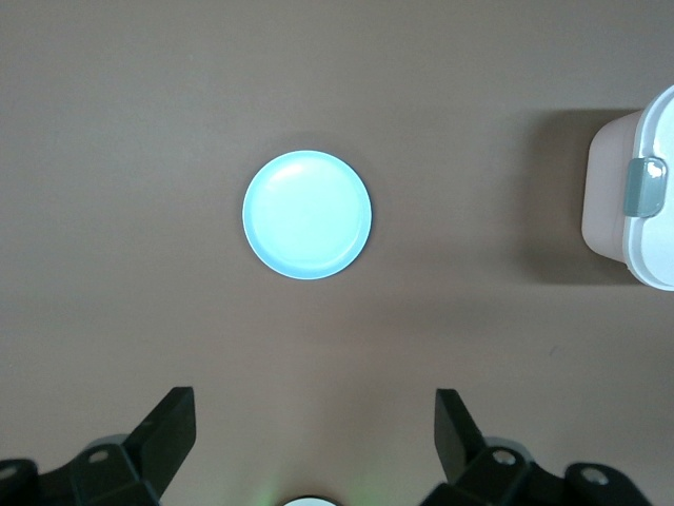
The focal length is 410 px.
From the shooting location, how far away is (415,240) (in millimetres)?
611

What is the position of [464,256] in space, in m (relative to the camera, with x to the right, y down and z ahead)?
(0.188, -0.001, 0.615)

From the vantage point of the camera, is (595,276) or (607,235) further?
(595,276)

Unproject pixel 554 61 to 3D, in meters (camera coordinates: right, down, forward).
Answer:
(0.302, -0.276, 0.570)

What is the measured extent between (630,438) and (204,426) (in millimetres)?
696

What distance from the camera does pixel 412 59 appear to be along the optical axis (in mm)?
570

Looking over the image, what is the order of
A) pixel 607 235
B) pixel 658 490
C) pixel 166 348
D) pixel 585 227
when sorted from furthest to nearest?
1. pixel 658 490
2. pixel 166 348
3. pixel 585 227
4. pixel 607 235

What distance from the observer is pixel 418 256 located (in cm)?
61.5

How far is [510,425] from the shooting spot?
660 millimetres

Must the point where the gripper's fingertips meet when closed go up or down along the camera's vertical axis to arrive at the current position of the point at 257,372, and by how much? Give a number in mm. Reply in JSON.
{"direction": "down", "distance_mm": 120}

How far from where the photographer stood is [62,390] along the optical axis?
0.648 m

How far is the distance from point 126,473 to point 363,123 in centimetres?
55.1

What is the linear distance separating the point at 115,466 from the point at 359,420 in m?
0.602

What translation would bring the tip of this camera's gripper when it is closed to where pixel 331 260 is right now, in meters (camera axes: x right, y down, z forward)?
(-0.003, -0.057, 0.444)

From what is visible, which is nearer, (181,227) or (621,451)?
(181,227)

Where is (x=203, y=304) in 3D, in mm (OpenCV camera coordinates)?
(-210, 72, 626)

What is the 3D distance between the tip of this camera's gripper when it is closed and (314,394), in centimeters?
51.2

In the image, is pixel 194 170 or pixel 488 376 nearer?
pixel 194 170

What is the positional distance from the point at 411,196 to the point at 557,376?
0.373 m

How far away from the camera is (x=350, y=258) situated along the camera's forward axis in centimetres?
59.9

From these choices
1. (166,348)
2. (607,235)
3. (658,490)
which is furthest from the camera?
(658,490)

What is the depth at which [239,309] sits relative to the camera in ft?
2.059

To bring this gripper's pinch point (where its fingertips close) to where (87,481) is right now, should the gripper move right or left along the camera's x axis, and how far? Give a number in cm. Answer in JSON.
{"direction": "left", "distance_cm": 4.9}

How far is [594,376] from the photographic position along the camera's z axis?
64.7 centimetres

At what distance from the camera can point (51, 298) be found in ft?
2.048

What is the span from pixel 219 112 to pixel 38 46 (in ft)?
0.865

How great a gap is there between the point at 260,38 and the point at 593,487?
0.617 meters
